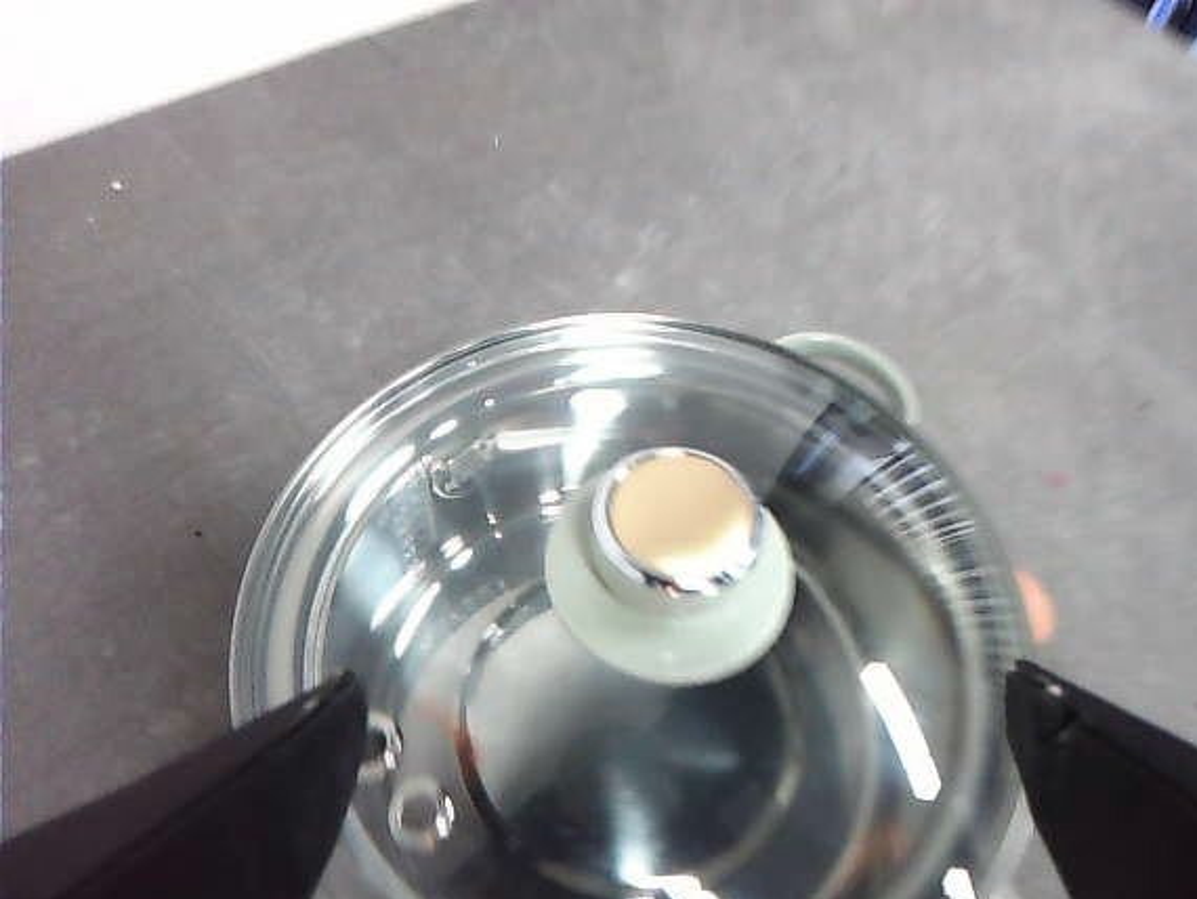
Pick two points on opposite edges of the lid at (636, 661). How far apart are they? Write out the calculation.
True span ≈ 23.7 cm
Edges: (234, 661), (1013, 661)
Apparent span = 1013 - 234 = 779 px
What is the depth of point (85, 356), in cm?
48.0
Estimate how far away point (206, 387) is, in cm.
47.9
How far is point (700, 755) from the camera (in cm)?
39.2
